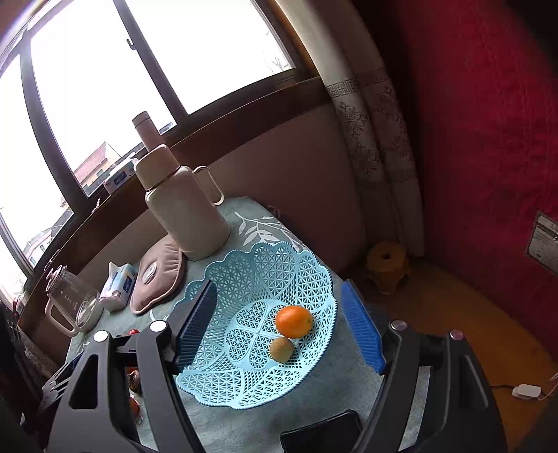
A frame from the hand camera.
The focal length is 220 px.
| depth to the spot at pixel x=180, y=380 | 17.1 cm. |
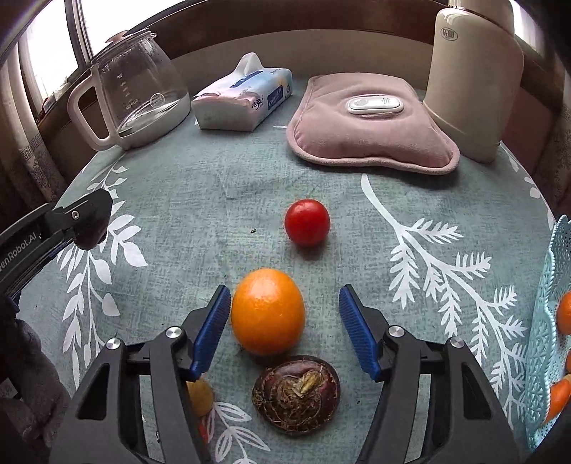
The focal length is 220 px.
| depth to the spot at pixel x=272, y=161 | 19.2 cm. |
